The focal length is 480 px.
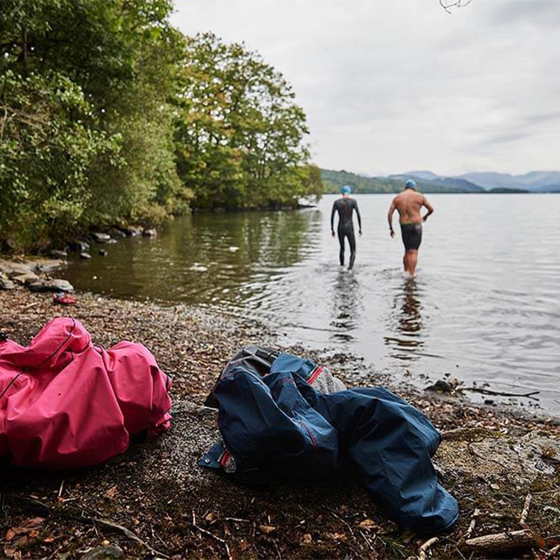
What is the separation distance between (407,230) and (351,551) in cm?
1274

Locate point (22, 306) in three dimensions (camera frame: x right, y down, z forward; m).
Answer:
(-5.10, 0.53, 9.40)

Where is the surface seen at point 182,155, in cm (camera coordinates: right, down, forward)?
(-899, -1151, 4394)

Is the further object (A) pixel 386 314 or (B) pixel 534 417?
(A) pixel 386 314

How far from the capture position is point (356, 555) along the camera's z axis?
2764mm

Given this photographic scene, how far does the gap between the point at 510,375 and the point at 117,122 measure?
1569 centimetres

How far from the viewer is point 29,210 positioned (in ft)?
43.8

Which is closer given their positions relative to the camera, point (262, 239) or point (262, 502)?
point (262, 502)

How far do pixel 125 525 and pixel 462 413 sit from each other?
14.0 feet

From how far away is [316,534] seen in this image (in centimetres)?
293

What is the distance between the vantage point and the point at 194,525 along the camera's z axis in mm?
2961

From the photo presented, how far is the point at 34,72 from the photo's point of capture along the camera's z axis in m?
11.6

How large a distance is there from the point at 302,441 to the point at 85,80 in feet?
51.0

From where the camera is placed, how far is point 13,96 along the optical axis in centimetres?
986

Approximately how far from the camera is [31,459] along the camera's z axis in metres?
3.07

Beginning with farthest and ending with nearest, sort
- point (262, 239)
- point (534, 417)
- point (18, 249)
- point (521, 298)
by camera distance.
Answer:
point (262, 239) > point (18, 249) > point (521, 298) > point (534, 417)

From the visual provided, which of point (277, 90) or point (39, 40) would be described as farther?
point (277, 90)

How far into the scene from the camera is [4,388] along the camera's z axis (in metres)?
3.13

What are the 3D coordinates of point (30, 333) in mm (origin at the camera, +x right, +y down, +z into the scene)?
(-3789, 806, 7199)

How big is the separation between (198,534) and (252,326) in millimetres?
6956

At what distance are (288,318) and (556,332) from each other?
5393 mm

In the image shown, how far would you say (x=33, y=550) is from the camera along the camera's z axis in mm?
2695

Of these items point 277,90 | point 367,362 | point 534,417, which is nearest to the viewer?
point 534,417
